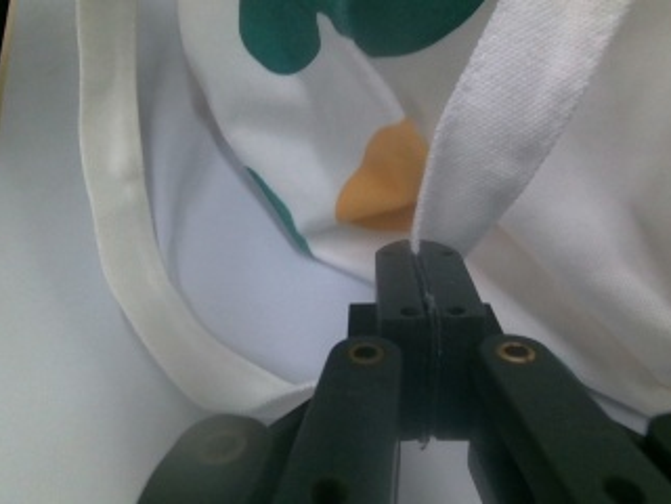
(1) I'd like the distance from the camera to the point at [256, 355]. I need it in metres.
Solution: I'd say 0.167 metres.
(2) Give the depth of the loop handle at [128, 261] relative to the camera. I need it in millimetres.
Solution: It's about 196 millimetres away.
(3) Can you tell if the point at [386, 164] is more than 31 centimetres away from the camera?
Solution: no
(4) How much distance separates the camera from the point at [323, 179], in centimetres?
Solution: The camera is 17.7 centimetres from the point at [323, 179].
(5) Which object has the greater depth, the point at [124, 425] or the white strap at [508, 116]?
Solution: Looks like the point at [124, 425].
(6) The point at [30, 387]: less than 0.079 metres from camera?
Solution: no
